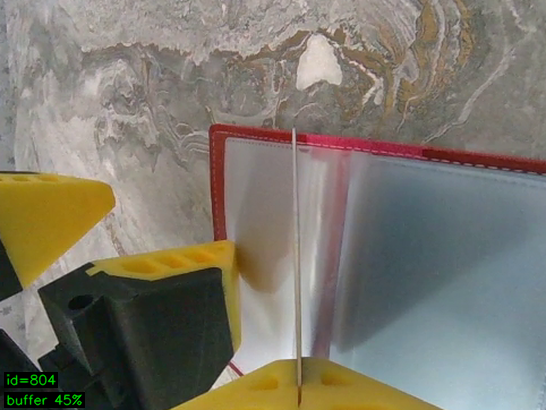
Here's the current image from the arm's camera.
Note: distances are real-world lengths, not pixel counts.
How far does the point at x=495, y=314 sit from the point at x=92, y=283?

roughly 104 millimeters

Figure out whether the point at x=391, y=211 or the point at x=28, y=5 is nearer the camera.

the point at x=391, y=211

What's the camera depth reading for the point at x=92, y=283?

roughly 123 millimeters

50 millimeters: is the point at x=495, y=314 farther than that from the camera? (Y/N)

Y

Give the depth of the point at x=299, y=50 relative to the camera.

roughly 154 millimeters

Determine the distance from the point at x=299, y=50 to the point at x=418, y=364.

roughly 108 millimeters

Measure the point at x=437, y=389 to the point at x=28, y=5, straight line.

roughly 500 millimeters

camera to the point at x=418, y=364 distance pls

roughly 118 millimeters

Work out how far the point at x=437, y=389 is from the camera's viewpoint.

roughly 114 millimeters

